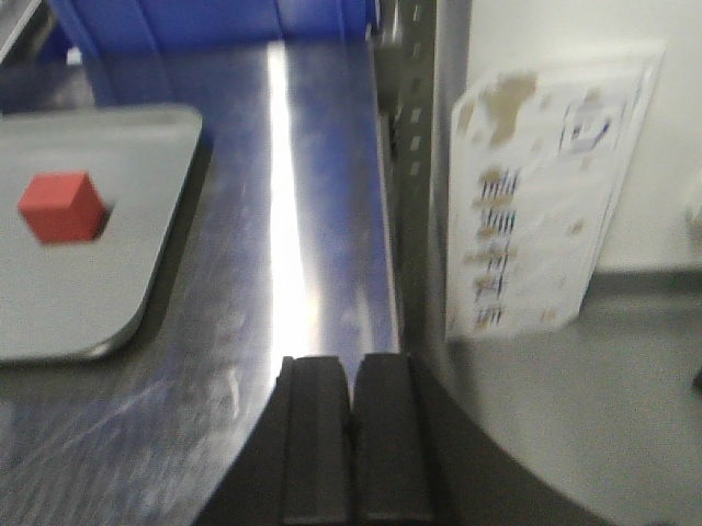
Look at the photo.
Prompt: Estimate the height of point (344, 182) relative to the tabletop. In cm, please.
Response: 0.0

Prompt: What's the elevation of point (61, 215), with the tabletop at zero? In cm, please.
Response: 3.1

